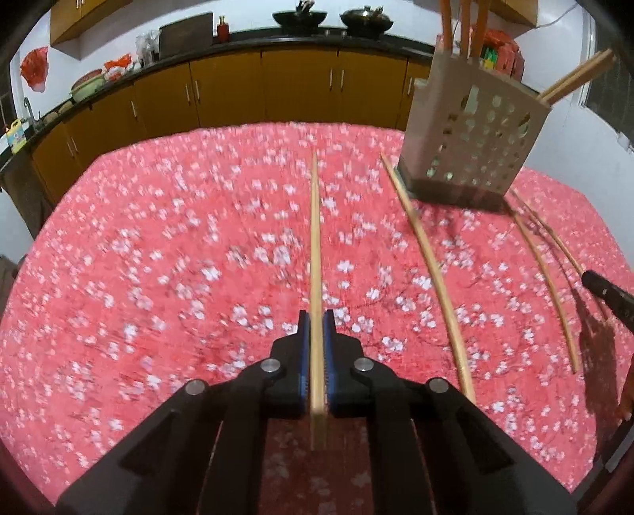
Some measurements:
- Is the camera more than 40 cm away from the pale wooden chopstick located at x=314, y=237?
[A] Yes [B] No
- B
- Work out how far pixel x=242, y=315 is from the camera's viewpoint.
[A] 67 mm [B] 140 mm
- B
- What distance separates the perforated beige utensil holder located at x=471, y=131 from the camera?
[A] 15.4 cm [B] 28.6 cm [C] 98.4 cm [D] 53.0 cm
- A
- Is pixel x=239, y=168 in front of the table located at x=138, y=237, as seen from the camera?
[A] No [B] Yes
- A
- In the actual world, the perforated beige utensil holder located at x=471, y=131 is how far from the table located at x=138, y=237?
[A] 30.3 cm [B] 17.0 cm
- A
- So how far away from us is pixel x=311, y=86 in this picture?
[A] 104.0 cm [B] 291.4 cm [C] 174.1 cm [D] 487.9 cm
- A
